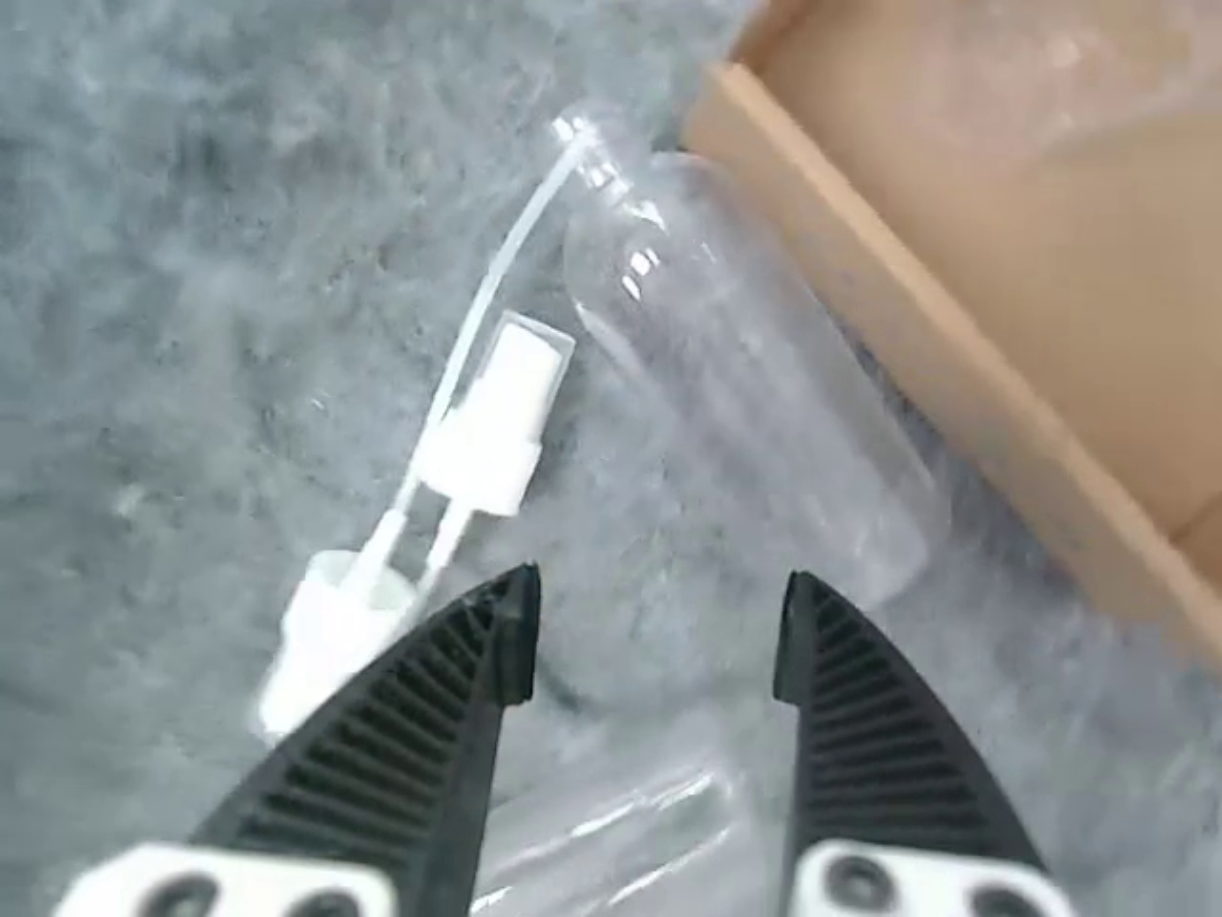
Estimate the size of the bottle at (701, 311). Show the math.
True span ≈ 14.3 cm
Opposite edges: (570, 110), (887, 597)
Span in the image = √((887 − 570)² + (597 − 110)²) = 581 px
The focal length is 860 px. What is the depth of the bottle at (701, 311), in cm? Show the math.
Distance = focal length × true span / span in the image = 860 × 14.3 / 581 = 21.2 cm
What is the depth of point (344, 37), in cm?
20.0
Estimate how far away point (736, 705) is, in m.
0.217
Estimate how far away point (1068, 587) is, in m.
0.224
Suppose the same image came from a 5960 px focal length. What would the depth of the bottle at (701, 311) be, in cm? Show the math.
Distance = focal length × true span / span in the image = 5960 × 14.3 / 581 = 146.7 cm
